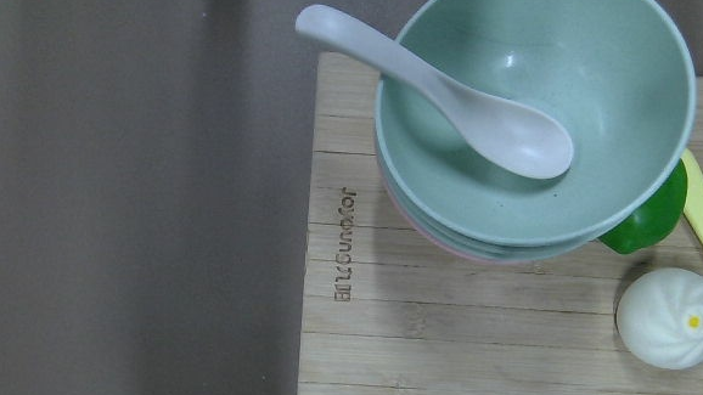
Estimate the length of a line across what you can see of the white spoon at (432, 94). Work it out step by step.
Real size ≈ 15.1 cm
Endpoints: (296, 26), (570, 164)
Size in pixels = √((570 − 296)² + (164 − 26)²) = 307 px
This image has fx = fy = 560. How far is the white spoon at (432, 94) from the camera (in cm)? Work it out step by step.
Depth = focal length × real size ÷ size in pixels = 560 × 15.1 ÷ 307 = 27.5 cm
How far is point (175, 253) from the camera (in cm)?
36.0
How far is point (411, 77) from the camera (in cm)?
26.3
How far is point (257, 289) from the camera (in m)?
0.360
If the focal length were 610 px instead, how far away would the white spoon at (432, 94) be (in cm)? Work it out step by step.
Depth = focal length × real size ÷ size in pixels = 610 × 15.1 ÷ 307 = 30.0 cm
